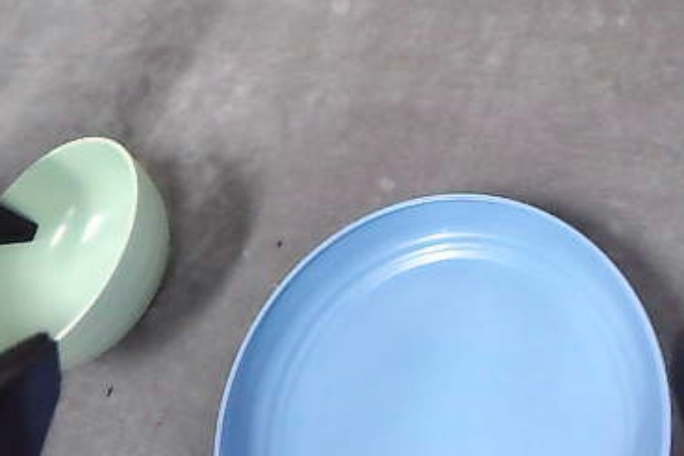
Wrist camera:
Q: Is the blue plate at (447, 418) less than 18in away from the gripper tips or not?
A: Yes
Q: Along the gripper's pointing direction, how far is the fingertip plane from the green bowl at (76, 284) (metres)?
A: That'd be 0.334m.
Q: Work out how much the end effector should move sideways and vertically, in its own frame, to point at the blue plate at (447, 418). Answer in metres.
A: The gripper should go 0.035m right and 0.161m down.
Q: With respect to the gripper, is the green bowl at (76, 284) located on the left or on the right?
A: left
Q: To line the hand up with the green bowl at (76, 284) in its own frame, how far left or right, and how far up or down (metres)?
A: Go 0.172m left and 0.180m down.
